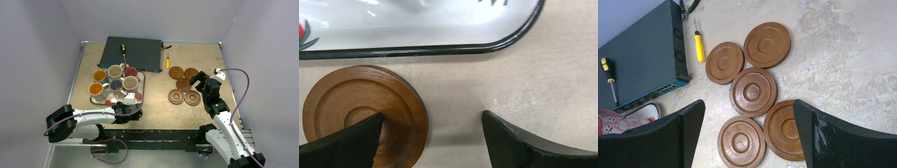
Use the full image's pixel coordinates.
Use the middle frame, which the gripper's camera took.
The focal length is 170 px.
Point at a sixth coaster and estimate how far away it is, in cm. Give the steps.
Location: (352, 103)
Edges: (314, 86), (422, 149)
Size in pixels = sqrt((422 - 314)^2 + (149 - 86)^2) = 125 px
Actual size: about 10.8 cm
Distance = focal length * actual size / size in pixels = 170 * 10.8 / 125 = 14.7 cm
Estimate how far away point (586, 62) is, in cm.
13.9
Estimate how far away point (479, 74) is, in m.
0.145
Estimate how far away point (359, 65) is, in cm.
14.0
